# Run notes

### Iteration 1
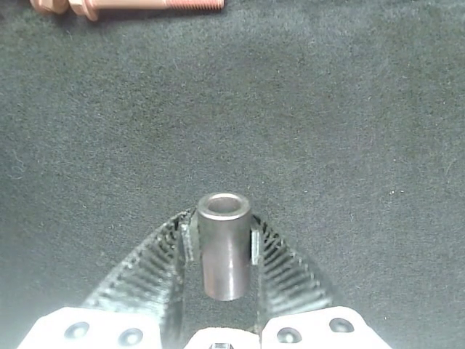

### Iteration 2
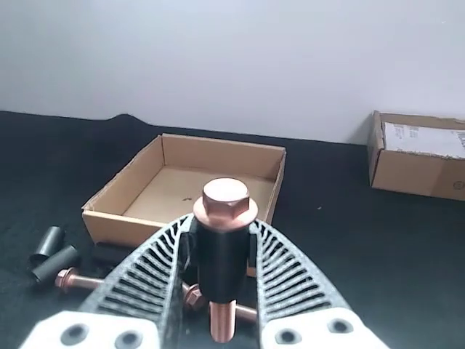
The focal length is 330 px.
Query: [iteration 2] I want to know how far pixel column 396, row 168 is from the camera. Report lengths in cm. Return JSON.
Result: {"answer_cm": 35.5}

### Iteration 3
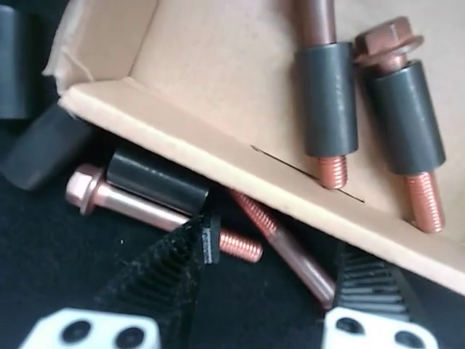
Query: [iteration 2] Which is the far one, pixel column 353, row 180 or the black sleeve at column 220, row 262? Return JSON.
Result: {"answer": "pixel column 353, row 180"}
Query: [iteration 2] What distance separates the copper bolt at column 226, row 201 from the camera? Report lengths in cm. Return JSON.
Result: {"answer_cm": 11.3}
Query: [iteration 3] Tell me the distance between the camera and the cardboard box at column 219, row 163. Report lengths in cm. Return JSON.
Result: {"answer_cm": 9.1}
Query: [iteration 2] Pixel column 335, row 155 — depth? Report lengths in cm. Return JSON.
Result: {"answer_cm": 44.5}
